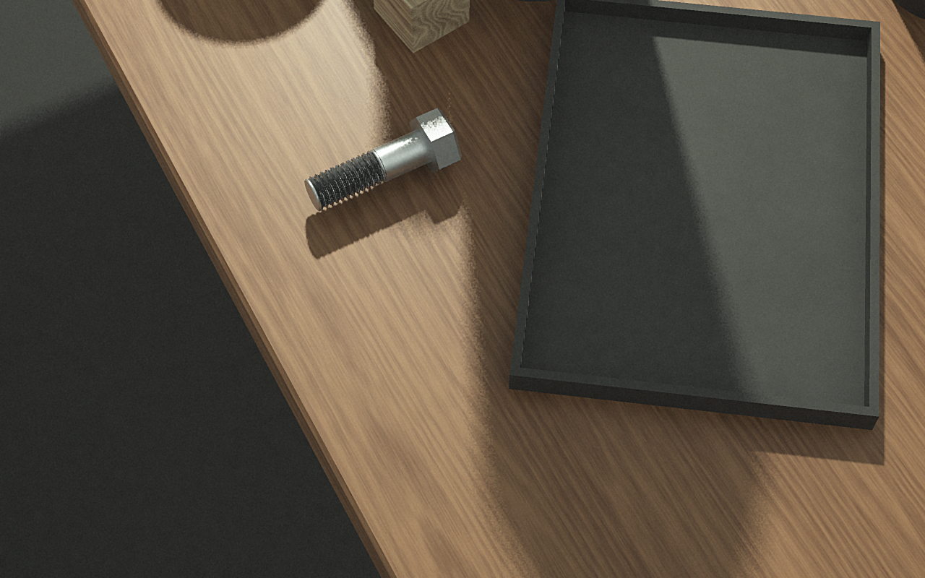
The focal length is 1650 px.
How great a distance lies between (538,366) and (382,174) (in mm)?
111

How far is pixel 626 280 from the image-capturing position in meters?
0.706

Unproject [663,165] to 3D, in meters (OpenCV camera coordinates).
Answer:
(0.089, -0.055, 0.735)

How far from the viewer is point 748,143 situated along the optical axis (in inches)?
29.18

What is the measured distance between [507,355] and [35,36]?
3.893ft

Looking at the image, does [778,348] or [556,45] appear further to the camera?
[556,45]

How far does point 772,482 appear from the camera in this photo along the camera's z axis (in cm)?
66.3

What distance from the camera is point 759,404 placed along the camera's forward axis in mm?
667

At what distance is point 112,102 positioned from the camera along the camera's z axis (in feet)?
5.571

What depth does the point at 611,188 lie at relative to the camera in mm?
729

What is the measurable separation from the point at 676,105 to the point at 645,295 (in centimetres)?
10.1

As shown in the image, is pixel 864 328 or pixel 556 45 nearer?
pixel 864 328

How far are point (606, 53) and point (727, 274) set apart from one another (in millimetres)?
128

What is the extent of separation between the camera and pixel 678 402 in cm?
67.5

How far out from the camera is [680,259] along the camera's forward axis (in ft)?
2.334

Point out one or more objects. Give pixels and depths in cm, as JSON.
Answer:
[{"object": "bolt", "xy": [389, 160], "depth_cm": 71.7}]

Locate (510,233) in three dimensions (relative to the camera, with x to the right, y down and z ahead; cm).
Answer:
(2.1, -2.4, 72.1)
